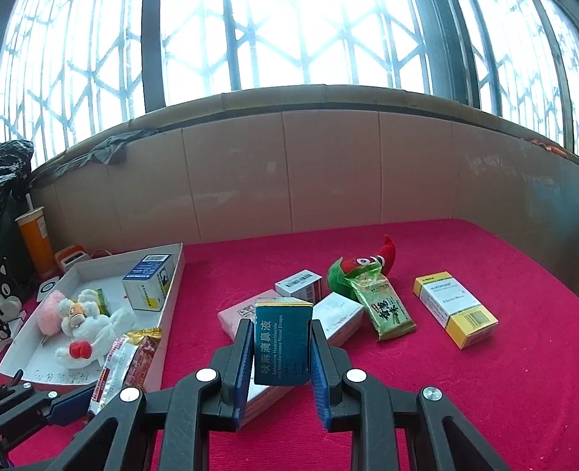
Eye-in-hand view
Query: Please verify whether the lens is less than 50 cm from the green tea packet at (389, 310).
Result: yes
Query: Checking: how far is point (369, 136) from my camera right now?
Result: 48.0 cm
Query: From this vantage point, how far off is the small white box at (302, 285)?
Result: 29.2 cm
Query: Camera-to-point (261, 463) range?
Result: 12.9 cm
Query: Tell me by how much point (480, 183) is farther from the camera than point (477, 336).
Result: 32.6 cm
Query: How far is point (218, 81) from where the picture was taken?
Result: 60.8 cm
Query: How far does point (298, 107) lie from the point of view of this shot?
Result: 48.7 cm
